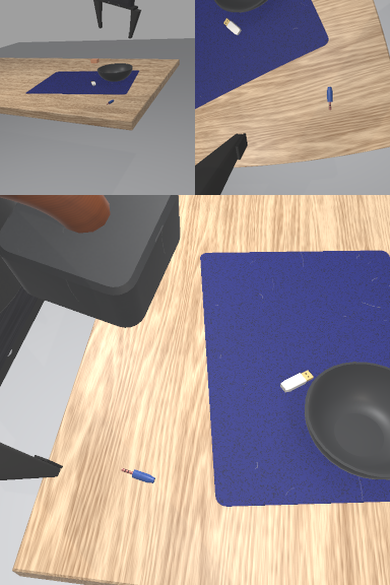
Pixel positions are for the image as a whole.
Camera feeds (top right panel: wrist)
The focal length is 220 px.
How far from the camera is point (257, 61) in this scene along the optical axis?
1.291 feet

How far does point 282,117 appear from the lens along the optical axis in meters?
0.392

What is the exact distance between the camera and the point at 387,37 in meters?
0.896

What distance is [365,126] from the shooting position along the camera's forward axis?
1.135ft

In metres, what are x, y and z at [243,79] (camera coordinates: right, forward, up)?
(-0.093, 0.409, 0.034)

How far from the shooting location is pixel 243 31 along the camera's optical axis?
395mm

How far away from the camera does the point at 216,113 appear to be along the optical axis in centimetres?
44.3

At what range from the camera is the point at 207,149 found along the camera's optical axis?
1.530ft

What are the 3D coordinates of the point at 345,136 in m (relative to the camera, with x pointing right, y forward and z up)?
(0.088, 0.360, -0.065)

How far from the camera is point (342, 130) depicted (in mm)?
360
